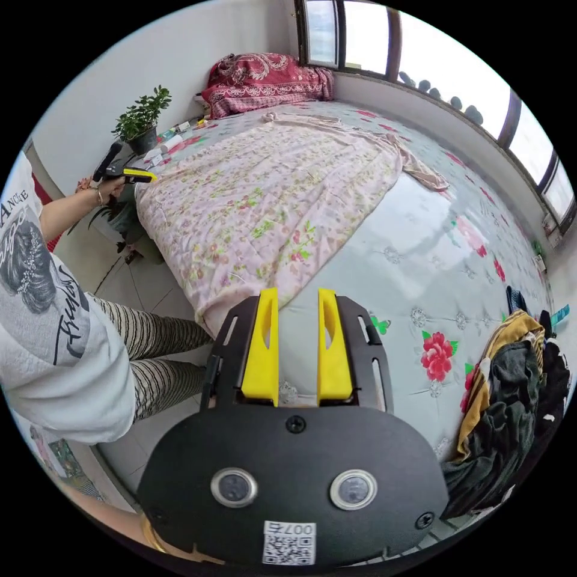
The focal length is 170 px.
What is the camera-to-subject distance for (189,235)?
0.919 ft

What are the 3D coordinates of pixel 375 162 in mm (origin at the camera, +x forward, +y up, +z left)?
(380, 402, -260)

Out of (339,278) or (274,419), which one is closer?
(274,419)

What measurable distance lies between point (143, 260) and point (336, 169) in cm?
188.9

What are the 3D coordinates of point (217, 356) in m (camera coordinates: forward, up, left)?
(0.071, -0.029, 0.034)

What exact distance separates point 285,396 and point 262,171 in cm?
46.4

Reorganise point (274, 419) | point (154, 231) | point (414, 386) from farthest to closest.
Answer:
point (154, 231) > point (414, 386) > point (274, 419)

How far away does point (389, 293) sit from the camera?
23.4cm

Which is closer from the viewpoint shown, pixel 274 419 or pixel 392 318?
pixel 274 419

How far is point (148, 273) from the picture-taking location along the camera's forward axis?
1.270m

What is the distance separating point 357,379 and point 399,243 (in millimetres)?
303

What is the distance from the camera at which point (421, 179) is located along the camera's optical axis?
0.358 m

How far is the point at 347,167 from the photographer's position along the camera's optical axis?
1.171 feet

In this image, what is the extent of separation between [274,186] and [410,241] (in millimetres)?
302

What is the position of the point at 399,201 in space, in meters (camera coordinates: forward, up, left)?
(0.316, 0.223, -0.261)

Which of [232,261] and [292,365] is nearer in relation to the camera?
[292,365]

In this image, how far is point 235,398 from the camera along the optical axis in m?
0.056

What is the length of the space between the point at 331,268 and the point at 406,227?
0.678 feet

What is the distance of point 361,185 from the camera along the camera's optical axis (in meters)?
0.324

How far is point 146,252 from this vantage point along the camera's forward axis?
3.545ft

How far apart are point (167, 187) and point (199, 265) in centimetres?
36.7

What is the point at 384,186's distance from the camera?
32.6cm

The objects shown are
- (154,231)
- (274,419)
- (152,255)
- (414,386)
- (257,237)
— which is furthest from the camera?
(152,255)
